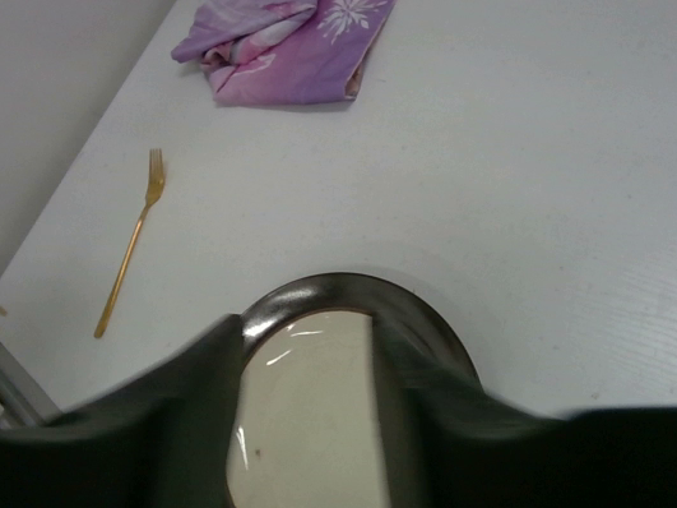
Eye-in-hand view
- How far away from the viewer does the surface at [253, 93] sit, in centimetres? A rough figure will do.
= 52
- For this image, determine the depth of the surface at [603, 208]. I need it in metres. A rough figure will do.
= 0.32
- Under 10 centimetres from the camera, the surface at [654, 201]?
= nope
